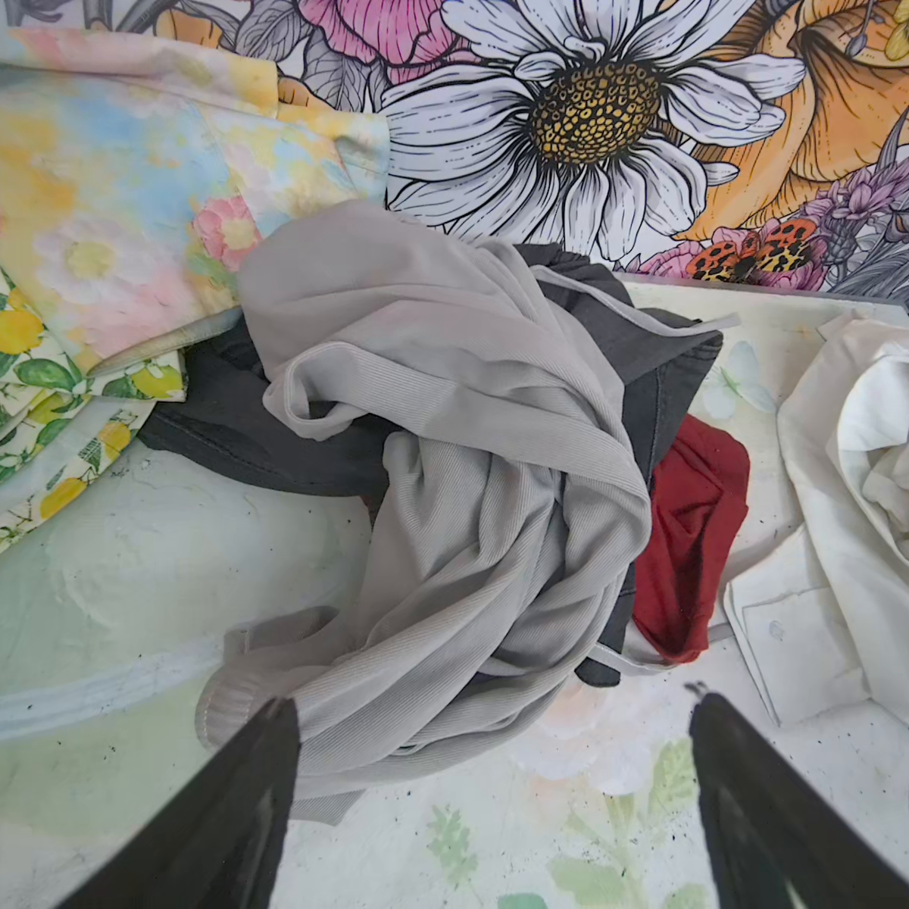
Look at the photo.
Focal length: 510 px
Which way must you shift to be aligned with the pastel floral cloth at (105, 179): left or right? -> Left
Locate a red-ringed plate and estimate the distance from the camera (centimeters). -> I can't tell, because I don't see any red-ringed plate.
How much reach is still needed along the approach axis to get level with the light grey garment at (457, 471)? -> 13.7 centimeters
